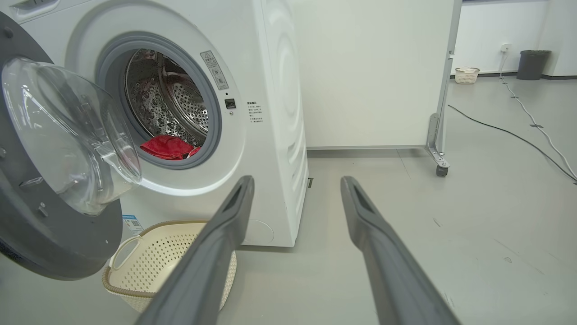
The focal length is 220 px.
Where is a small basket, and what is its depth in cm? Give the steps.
Position in the image: (133, 280)
Edges: (119, 295), (172, 221)
Span in the image = sqrt((172 - 119)^2 + (295 - 221)^2) = 91 px
Physical span: about 23.1 cm
Depth = focal length * physical span / span in the image = 220 * 23.1 / 91 = 55.8 cm
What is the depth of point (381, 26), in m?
0.810
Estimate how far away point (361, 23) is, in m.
0.814
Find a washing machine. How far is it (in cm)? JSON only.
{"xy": [191, 61], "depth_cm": 44.0}
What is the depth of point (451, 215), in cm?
72.6
